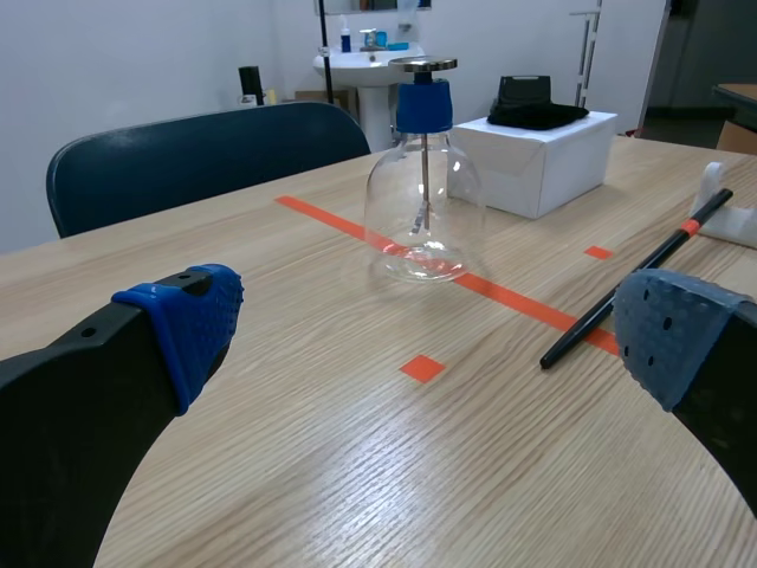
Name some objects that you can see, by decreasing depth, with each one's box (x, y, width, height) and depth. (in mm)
- metal faucet: [360, 28, 27, 24]; 2284 mm
- blue soap bottle: [341, 14, 10, 39]; 2232 mm
- white sink: [313, 47, 112, 104]; 2150 mm
- dark blue chair: [46, 102, 324, 135]; 512 mm
- black cloth: [489, 102, 100, 28]; 492 mm
- white box: [453, 112, 163, 107]; 447 mm
- white plastic holder: [691, 162, 66, 86]; 399 mm
- clear glass bottle: [364, 130, 122, 152]; 322 mm

